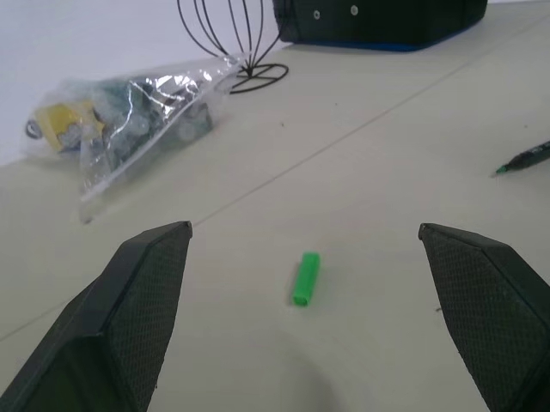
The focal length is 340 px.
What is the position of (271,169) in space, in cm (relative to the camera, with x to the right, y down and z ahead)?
(-0.4, -3.6, 31.6)

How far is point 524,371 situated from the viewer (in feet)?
0.20

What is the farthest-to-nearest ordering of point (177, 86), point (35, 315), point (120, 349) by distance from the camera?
point (177, 86)
point (35, 315)
point (120, 349)

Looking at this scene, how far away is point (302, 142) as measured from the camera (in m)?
0.34

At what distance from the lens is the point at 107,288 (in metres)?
0.06

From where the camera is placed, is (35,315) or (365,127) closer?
(35,315)

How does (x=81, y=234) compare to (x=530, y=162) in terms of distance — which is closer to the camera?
(x=530, y=162)

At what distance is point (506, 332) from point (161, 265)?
0.07 meters

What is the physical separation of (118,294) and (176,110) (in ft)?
1.20

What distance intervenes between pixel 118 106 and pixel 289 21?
42.6 cm

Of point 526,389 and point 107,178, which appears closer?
point 526,389

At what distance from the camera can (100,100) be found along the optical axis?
377 millimetres

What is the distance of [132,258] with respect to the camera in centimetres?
7.1

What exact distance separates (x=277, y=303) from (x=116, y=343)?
141 mm

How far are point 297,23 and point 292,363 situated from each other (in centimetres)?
64.3

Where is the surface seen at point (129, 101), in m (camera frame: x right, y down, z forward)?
(-0.164, -0.120, 0.381)

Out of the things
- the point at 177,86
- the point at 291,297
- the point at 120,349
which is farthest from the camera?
the point at 177,86

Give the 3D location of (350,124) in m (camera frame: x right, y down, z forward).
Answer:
(0.077, -0.088, 0.355)

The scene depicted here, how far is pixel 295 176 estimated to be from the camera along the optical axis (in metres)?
0.30

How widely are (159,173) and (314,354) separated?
0.27 meters

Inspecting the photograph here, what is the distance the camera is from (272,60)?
0.63 meters

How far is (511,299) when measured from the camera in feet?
0.21

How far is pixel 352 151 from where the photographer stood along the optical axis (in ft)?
1.01
